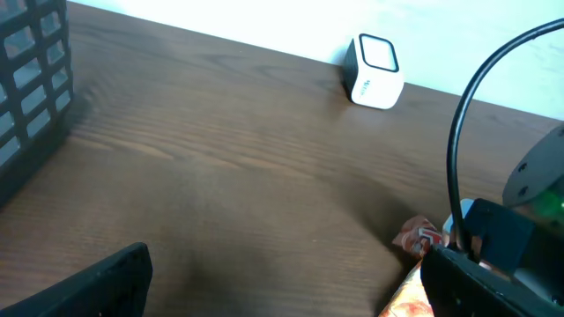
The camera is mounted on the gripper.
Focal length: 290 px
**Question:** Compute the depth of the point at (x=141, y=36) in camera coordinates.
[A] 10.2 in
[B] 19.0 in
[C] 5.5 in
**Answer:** B

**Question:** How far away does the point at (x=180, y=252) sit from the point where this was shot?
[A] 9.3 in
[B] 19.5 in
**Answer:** A

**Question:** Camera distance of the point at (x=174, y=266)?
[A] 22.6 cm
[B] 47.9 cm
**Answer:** A

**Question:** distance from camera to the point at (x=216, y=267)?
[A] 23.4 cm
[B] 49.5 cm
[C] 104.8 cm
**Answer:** A

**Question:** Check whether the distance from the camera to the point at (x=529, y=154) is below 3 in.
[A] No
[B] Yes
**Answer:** A

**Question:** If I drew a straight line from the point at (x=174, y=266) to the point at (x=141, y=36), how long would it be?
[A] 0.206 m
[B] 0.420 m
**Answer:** B

